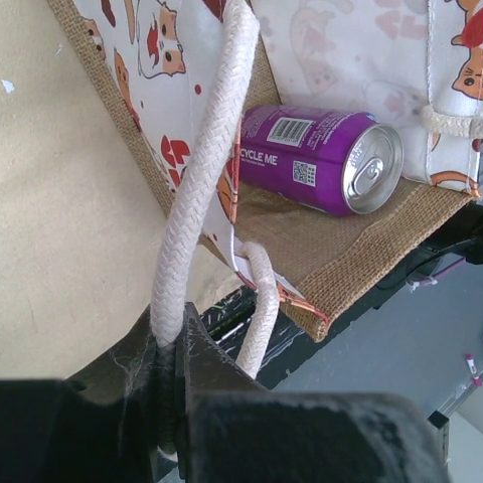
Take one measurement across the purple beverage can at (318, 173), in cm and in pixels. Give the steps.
Real size: about 6.2 cm
Opposite edges: (316, 210), (324, 109)
Size in pixels = sqrt((324 - 316)^2 + (210 - 109)^2) = 101 px
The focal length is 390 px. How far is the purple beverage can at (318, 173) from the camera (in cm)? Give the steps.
Distance = focal length * real size / size in pixels = 390 * 6.2 / 101 = 23.9 cm
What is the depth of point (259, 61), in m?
0.295
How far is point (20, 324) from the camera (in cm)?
27.4
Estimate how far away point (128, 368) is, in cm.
8.4
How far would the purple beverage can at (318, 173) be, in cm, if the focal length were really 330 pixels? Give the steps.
Distance = focal length * real size / size in pixels = 330 * 6.2 / 101 = 20.3 cm
